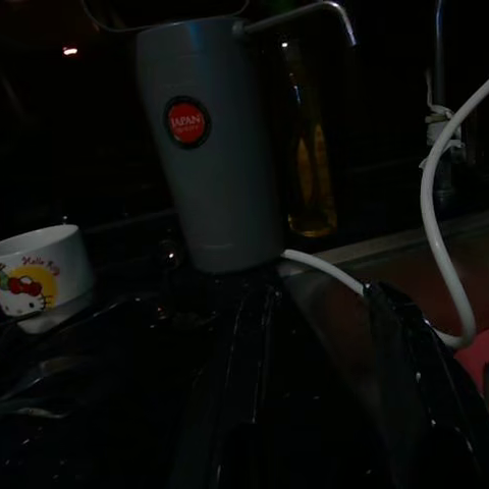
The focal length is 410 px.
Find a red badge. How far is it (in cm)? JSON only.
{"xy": [186, 116], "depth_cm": 38.5}
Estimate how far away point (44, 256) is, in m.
0.36
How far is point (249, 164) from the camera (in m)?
0.41
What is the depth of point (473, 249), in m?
0.52
